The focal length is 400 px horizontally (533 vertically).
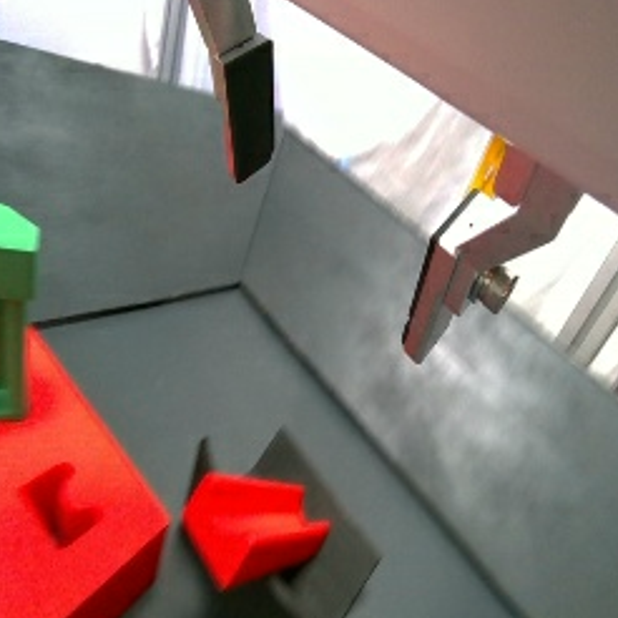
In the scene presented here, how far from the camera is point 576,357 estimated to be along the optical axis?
47.7cm

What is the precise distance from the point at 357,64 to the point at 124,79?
1.194ft

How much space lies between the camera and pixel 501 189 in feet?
0.436

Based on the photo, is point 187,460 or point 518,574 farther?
point 518,574

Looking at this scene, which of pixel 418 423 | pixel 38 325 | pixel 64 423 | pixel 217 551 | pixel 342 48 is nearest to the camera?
pixel 217 551

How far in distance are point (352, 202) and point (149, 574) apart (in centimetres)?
43.1

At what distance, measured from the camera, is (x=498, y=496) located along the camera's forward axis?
15.92 inches

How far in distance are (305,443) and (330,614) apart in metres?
0.139

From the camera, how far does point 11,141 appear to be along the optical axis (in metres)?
0.365

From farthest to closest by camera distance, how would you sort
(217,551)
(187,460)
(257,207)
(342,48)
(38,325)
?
1. (342,48)
2. (257,207)
3. (38,325)
4. (187,460)
5. (217,551)

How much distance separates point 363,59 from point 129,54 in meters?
0.621

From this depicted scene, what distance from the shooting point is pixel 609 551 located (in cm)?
37.2

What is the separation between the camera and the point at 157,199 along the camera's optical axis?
47.1cm

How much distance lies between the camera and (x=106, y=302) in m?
0.419

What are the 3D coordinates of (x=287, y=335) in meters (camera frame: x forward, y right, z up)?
(0.514, -0.028, -0.026)

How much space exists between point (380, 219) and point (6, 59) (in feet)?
1.428

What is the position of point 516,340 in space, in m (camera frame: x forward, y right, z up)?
(0.457, 0.240, -0.027)

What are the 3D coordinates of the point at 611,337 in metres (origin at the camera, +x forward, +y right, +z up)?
(0.460, 0.352, -0.025)

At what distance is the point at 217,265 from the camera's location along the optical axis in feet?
1.747

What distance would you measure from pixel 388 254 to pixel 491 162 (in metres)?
0.161

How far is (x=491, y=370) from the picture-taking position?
17.72 inches

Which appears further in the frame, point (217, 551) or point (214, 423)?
point (214, 423)

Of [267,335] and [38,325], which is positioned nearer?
[38,325]
